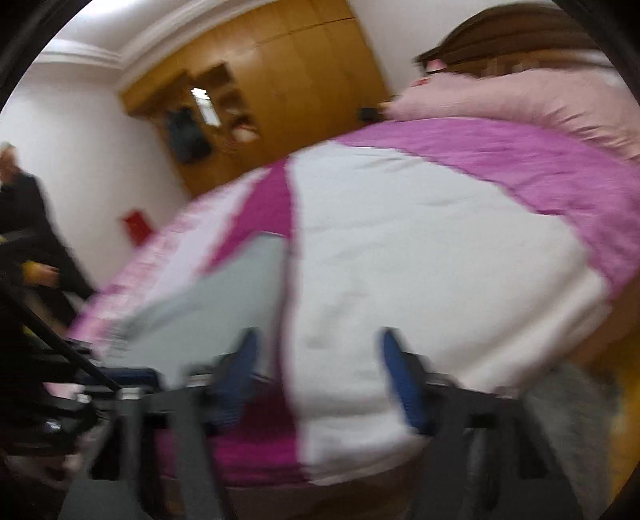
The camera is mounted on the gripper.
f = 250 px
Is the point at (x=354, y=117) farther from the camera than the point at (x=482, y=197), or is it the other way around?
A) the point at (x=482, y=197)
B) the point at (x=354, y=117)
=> B
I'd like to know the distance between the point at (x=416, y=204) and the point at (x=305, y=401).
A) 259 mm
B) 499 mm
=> A
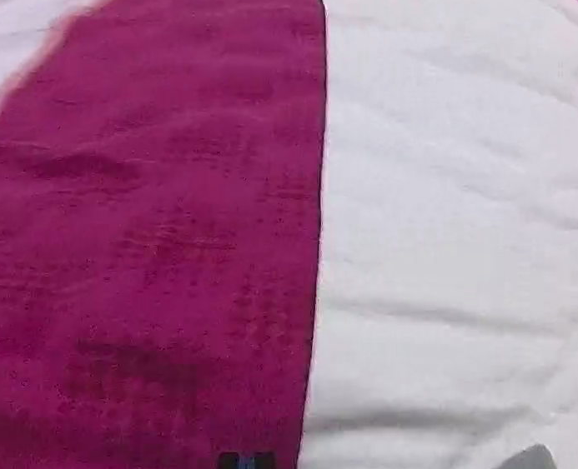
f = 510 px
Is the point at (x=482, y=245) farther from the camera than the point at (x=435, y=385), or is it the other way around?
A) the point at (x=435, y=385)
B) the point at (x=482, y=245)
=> B
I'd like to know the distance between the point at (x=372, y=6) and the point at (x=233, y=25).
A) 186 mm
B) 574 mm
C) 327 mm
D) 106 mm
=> D
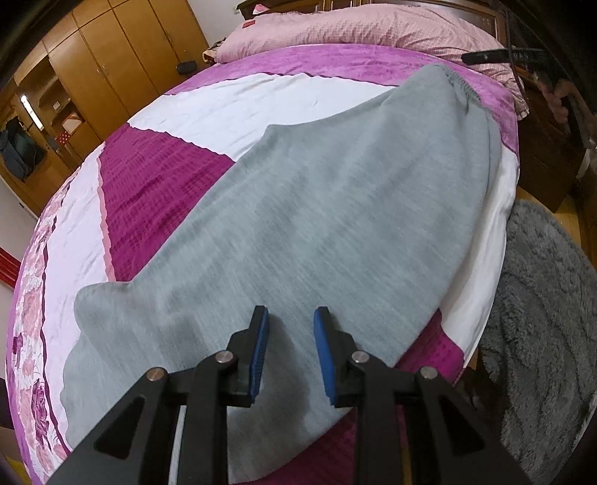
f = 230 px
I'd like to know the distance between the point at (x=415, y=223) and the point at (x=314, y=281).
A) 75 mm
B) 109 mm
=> A
